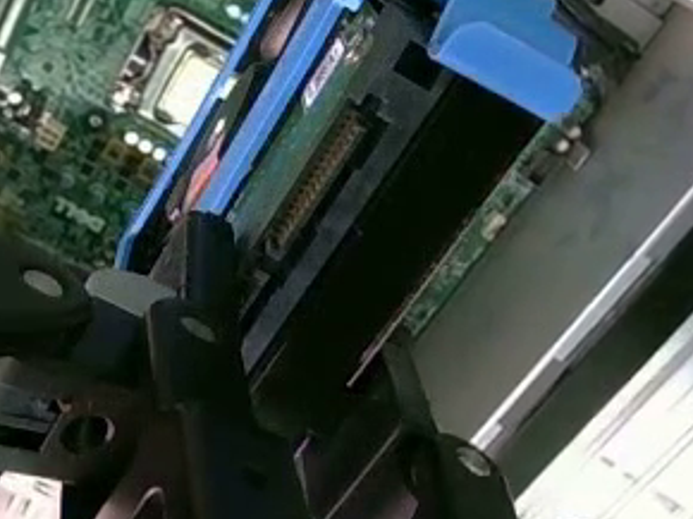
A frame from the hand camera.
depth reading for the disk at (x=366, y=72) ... 0.13 metres.
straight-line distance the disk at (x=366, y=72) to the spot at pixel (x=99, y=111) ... 0.33 metres.
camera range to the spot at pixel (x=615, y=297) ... 0.33 metres.
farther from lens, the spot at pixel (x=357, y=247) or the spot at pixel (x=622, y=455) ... The spot at pixel (x=622, y=455).
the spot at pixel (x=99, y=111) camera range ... 0.44 metres.
